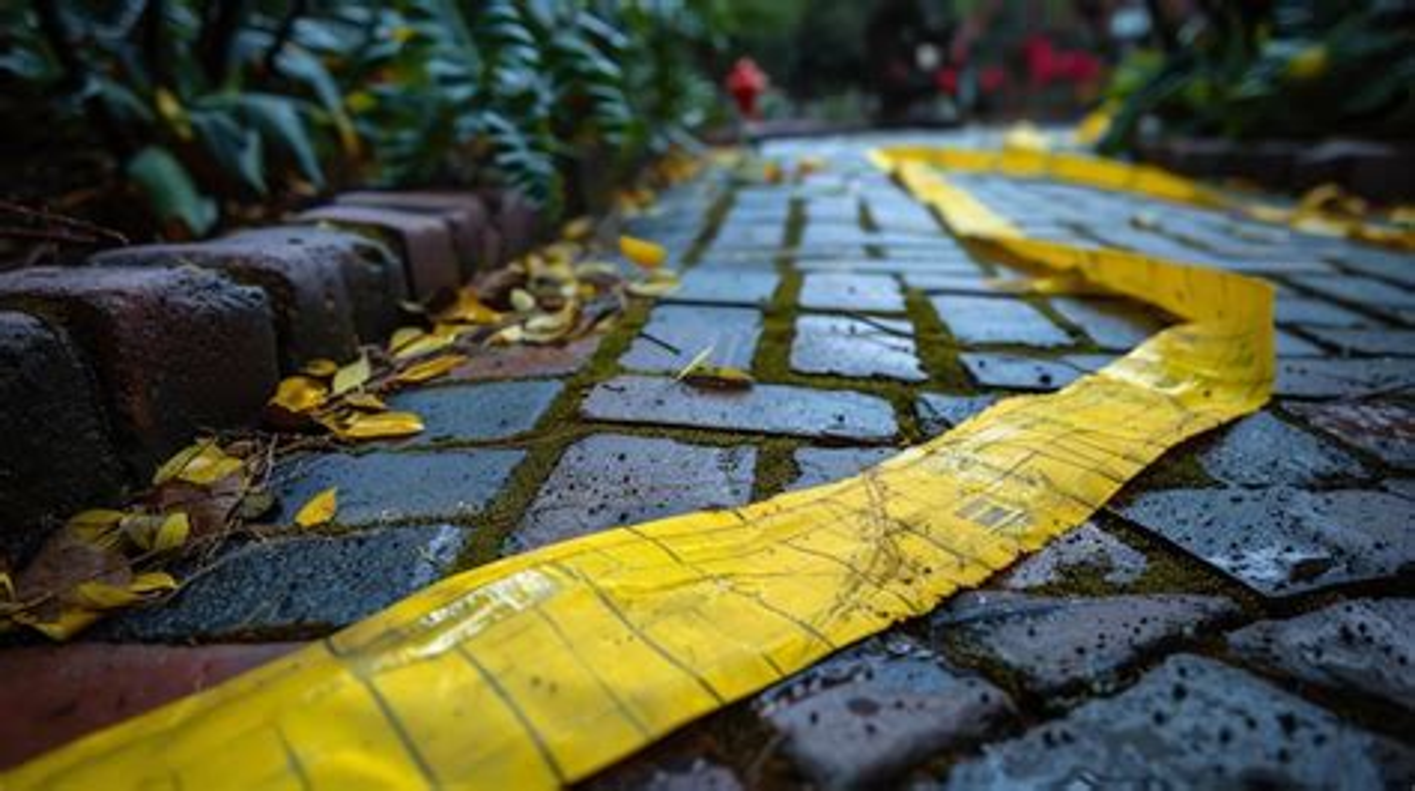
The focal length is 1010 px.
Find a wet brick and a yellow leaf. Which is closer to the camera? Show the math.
Wet brick: pixel (297, 586), depth ≈ 44.4 cm
Yellow leaf: pixel (198, 464), depth ≈ 53.0 cm
Depths: 44.4 < 53.0
Closer: wet brick
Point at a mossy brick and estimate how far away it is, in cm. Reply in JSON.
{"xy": [282, 282], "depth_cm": 61.6}
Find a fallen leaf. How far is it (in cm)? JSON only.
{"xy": [380, 425], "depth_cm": 59.8}
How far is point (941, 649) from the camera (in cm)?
40.4
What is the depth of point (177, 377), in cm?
53.5
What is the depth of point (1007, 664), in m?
0.395
